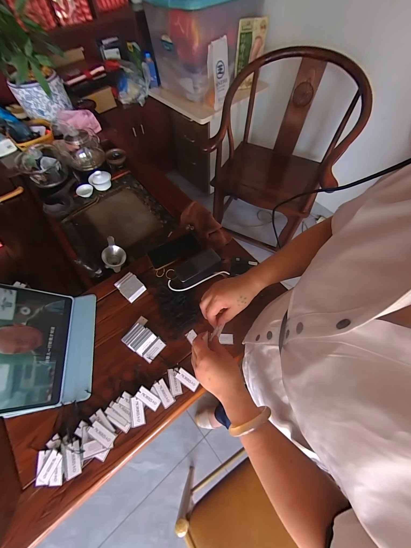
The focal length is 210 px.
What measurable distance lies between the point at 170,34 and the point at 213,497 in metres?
1.903

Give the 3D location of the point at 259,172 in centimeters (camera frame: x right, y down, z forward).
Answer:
(34.7, -64.9, 133.5)

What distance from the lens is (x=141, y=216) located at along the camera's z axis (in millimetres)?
823

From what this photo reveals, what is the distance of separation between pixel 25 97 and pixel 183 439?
5.663 feet

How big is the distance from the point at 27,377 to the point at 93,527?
3.497ft

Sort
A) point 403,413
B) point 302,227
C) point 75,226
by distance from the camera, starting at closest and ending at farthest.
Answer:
point 403,413, point 75,226, point 302,227

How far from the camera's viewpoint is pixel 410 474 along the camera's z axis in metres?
0.132

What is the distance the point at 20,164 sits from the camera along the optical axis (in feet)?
2.820

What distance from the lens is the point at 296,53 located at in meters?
1.065

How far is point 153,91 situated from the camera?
1346 millimetres

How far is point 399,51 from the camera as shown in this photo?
93.4cm

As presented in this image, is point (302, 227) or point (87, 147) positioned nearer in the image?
point (87, 147)

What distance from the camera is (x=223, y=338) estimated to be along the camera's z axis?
0.540 m

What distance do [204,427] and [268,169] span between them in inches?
59.66

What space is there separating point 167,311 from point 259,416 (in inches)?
13.57

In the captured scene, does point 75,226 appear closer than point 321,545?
No

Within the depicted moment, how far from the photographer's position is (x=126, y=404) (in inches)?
18.70

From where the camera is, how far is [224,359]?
35.1 cm

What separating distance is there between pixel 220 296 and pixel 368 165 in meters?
1.514

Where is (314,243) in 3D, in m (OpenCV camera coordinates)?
(0.205, -0.058, 0.395)

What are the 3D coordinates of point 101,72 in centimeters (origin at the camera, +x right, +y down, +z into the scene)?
(-62.1, -120.5, 125.0)

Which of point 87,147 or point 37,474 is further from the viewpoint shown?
point 87,147

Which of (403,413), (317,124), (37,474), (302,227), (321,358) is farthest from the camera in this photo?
(302,227)
